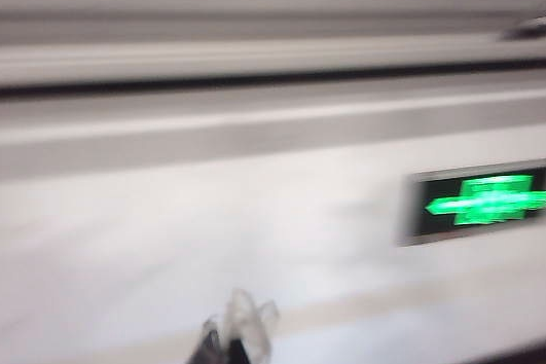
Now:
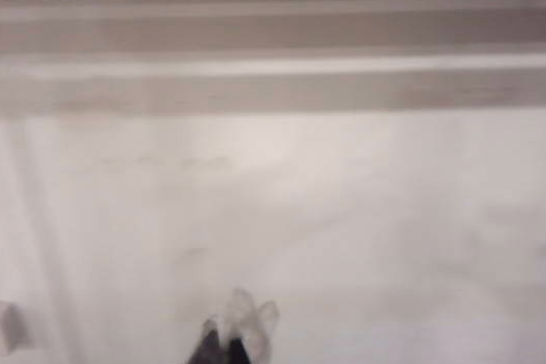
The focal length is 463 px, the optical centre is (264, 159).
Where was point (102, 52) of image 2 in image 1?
out of view
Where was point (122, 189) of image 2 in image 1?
out of view
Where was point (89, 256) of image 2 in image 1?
out of view
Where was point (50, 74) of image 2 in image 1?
out of view
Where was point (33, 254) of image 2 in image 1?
out of view
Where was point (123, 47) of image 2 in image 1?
out of view
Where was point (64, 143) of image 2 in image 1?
out of view
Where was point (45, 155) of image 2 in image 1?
out of view
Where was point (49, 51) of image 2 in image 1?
out of view
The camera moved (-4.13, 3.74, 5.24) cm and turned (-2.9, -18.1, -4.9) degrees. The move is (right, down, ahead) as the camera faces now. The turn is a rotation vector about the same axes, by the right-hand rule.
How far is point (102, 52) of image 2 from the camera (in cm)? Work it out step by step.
Same point in image 1: out of view, so can't triangulate
Estimated depth ≈ 41.1 cm
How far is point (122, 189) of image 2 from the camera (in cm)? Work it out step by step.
Same point in image 1: out of view, so can't triangulate
Estimated depth ≈ 48.4 cm
